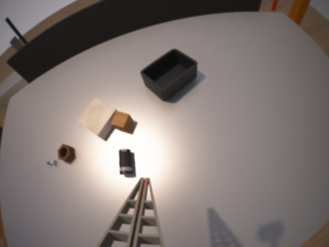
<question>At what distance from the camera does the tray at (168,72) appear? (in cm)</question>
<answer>Approx. 38.9 cm</answer>
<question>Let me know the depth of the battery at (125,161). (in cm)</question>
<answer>Approx. 28.8 cm</answer>
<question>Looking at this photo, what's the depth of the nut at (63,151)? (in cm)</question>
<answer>Approx. 33.3 cm</answer>
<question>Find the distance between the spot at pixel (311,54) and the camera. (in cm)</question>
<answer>Approx. 37.8 cm</answer>
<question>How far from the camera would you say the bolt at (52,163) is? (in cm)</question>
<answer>Approx. 32.0 cm</answer>
